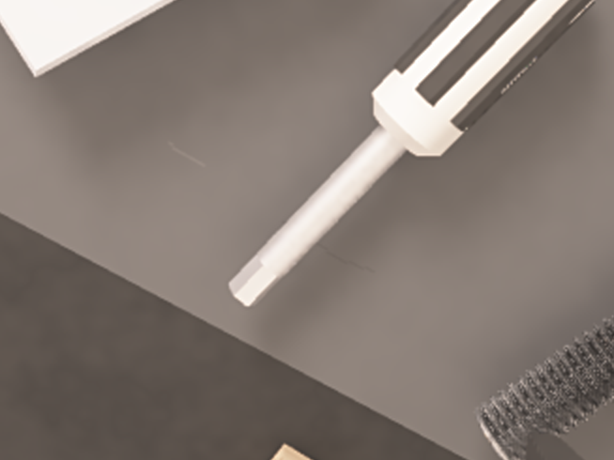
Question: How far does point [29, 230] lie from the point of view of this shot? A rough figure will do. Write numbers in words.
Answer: twenty-two centimetres

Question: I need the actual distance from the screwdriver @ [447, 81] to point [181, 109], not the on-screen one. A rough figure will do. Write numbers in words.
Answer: six centimetres

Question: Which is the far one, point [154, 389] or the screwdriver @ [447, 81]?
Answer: point [154, 389]

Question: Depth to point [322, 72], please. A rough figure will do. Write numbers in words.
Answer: twenty centimetres

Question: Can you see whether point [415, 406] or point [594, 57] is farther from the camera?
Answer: point [415, 406]

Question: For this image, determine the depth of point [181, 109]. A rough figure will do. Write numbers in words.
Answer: twenty-one centimetres

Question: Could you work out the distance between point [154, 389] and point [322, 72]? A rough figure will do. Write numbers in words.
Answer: nine centimetres

